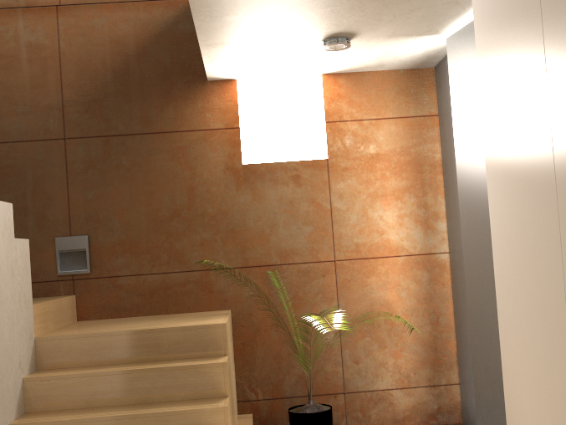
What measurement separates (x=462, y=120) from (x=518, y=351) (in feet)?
4.97

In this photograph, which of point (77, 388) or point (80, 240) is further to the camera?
point (80, 240)

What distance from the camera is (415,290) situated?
5171 millimetres

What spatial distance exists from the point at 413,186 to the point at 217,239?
55.9 inches

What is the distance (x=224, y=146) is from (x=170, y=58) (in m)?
0.72

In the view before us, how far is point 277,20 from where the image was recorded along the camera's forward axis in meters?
3.96

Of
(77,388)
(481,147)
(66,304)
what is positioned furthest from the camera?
(66,304)

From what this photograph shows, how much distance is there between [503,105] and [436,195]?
6.36 feet

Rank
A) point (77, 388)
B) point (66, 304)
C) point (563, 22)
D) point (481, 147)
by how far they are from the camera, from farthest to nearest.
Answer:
point (66, 304) → point (481, 147) → point (77, 388) → point (563, 22)

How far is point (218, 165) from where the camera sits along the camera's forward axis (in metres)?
5.16

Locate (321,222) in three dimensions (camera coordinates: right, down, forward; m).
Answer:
(0.27, 0.07, 5.17)

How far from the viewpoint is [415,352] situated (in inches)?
203

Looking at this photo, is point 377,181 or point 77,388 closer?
point 77,388

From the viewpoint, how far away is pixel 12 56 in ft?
16.9

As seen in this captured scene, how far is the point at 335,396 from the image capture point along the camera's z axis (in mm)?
5105

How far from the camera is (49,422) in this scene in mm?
3548

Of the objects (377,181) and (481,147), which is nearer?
(481,147)

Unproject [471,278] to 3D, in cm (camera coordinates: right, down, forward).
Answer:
(109, 38, 428)

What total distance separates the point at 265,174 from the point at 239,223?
0.39m

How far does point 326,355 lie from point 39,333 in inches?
76.7

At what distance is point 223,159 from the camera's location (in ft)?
16.9

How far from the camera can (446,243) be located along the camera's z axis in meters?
5.20

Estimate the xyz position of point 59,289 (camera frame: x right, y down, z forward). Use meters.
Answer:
(-1.53, 0.53, 5.06)
